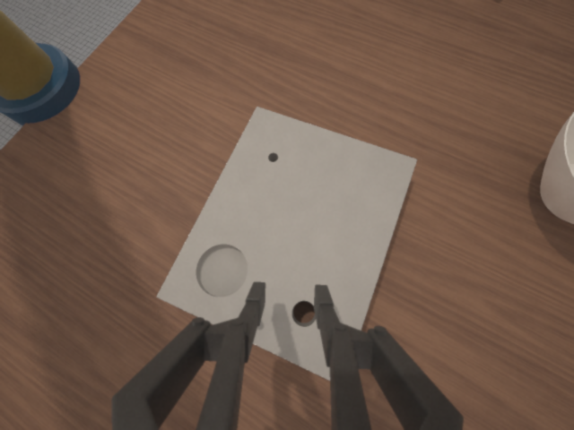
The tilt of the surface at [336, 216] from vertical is 90 degrees.
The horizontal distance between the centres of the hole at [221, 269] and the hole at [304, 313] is 6.8 centimeters.
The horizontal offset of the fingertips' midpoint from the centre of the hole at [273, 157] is 11.1 centimeters.
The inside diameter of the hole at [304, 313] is 1.7 centimeters.
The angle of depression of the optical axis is 73 degrees.
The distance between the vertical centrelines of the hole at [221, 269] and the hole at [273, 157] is 9.9 centimeters.
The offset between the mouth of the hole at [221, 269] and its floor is 0.8 centimeters.
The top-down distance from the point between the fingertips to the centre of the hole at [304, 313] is 1.4 centimeters.
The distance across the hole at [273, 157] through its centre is 0.9 centimeters.
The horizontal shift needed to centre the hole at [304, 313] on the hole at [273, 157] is 12.5 centimeters.
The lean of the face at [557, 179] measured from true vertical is 24 degrees.
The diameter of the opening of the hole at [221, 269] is 3.9 centimeters.
